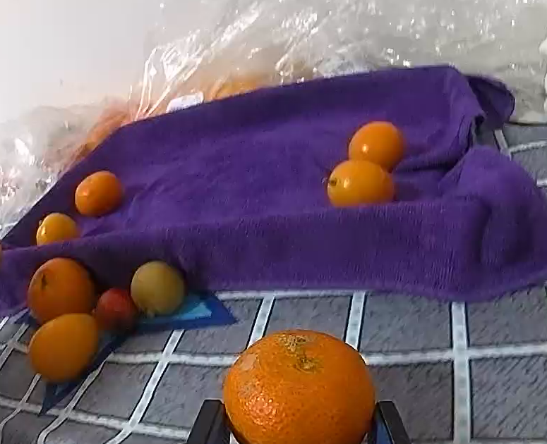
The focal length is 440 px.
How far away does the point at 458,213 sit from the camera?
158 millimetres

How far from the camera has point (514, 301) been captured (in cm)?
15.4

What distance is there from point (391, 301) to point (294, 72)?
0.28 metres

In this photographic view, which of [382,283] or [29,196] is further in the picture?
[29,196]

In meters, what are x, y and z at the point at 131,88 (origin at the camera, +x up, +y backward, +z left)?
(0.170, -0.504, 0.174)

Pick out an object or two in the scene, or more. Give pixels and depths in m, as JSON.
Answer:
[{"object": "orange", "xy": [299, 401], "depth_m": 0.096}]

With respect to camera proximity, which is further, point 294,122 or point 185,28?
point 185,28

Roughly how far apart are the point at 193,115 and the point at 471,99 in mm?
250

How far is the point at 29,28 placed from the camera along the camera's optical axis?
52.2 cm

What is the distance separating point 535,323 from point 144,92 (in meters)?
0.47

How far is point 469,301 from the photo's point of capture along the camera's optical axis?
0.16 m

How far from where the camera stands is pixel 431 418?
0.12 meters

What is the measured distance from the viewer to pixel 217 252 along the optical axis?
8.14 inches

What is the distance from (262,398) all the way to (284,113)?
0.30 metres

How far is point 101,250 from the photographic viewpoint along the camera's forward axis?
23.0 cm

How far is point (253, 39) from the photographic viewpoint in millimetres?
449

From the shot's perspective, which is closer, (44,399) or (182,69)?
(44,399)

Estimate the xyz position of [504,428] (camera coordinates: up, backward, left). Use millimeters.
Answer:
(-62, -112, -73)
